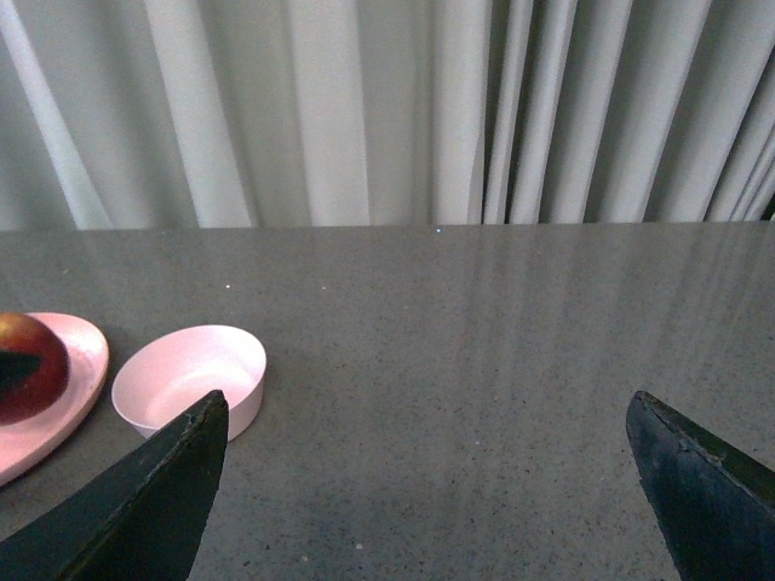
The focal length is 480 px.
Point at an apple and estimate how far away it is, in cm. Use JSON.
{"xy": [30, 396], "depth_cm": 36.2}
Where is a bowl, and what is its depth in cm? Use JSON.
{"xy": [191, 362], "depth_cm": 44.2}
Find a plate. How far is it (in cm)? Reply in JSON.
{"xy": [28, 441], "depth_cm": 37.9}
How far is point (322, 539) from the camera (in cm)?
31.7
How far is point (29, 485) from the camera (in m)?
0.348
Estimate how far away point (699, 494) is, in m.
0.080
